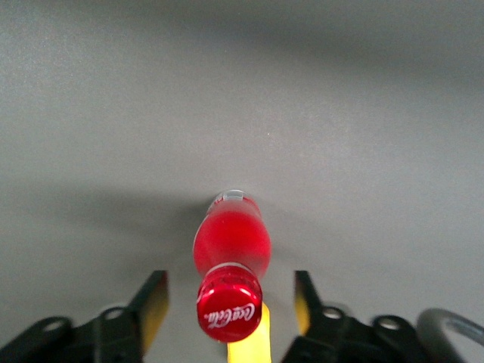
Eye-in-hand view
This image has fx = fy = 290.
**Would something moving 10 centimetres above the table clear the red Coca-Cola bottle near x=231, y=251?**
No

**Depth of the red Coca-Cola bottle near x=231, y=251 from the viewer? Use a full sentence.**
The red Coca-Cola bottle near x=231, y=251 lies at roughly 14.1 centimetres from the camera.

